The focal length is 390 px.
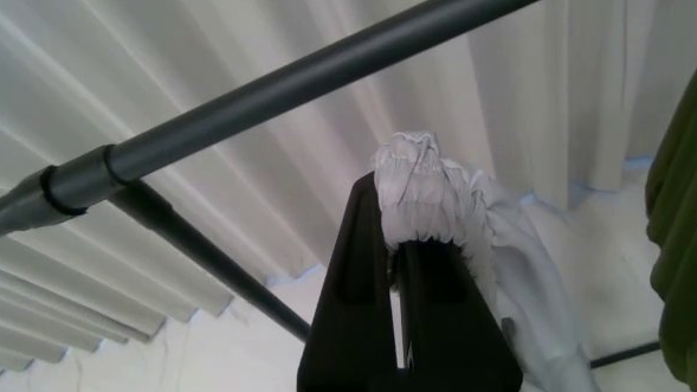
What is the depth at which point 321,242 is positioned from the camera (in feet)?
4.38

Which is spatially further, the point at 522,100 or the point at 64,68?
the point at 522,100

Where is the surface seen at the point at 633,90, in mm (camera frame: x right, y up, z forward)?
(725, 268, 963)

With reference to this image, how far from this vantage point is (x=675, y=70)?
1019mm

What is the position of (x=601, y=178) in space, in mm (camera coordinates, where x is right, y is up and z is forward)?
(812, 57, 1219)

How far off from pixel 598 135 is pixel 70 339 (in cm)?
212.4

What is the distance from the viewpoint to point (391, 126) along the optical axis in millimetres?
1014

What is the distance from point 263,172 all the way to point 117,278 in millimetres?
718

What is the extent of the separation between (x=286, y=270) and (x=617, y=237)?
113.3cm

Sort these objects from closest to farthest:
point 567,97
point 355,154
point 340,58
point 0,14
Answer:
point 340,58 → point 0,14 → point 567,97 → point 355,154

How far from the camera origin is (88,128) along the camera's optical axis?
950mm

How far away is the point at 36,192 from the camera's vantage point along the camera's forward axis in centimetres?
22.7

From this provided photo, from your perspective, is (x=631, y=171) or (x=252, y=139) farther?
(x=631, y=171)

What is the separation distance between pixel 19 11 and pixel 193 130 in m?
0.81

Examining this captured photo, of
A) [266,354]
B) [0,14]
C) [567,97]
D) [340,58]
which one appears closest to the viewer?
[340,58]

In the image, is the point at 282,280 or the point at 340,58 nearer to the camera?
the point at 340,58

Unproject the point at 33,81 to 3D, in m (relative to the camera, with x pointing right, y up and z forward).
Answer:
(-0.695, 0.254, 0.840)

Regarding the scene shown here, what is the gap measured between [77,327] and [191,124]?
173.3 centimetres

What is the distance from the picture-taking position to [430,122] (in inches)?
42.14

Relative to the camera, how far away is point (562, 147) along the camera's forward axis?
107.0 centimetres

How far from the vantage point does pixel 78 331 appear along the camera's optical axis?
1.58m

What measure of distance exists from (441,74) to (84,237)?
1119mm

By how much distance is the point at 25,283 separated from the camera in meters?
1.25
